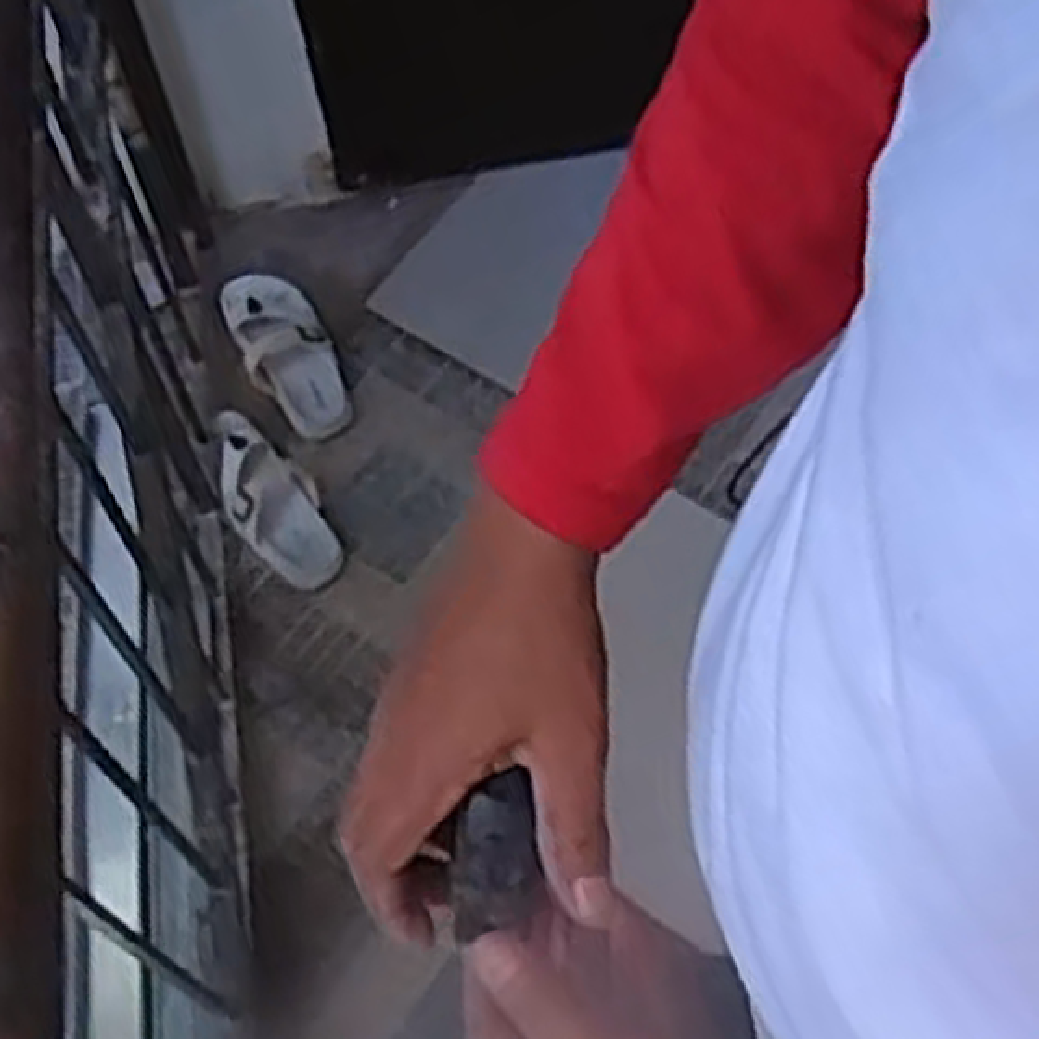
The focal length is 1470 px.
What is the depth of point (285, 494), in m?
1.617
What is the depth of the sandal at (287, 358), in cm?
173.0
